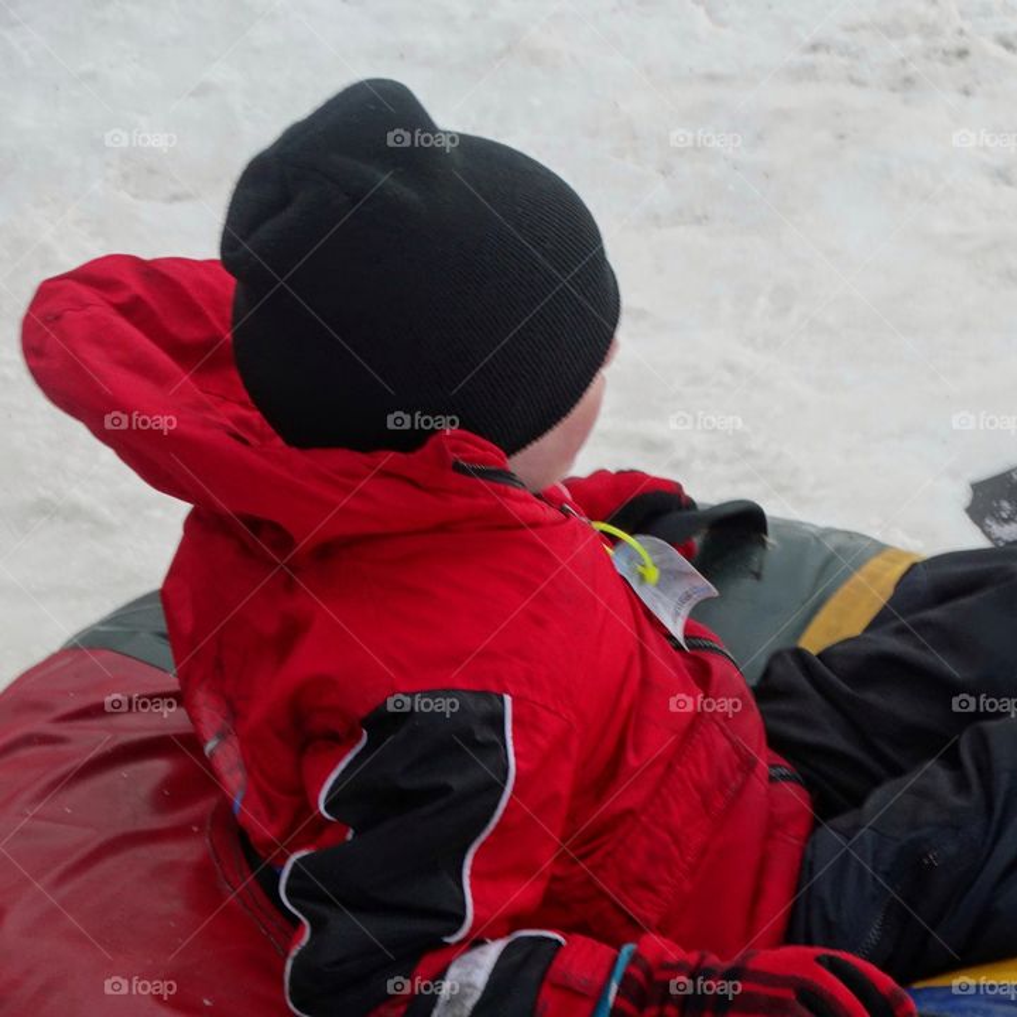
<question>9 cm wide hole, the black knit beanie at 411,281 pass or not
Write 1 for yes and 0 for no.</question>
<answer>0</answer>
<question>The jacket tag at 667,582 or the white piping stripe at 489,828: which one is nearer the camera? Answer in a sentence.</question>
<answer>From the camera's viewpoint, the closer of the jacket tag at 667,582 and the white piping stripe at 489,828 is the white piping stripe.</answer>
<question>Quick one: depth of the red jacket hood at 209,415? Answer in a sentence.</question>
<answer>From the lens, the red jacket hood at 209,415 is about 105 cm away.</answer>
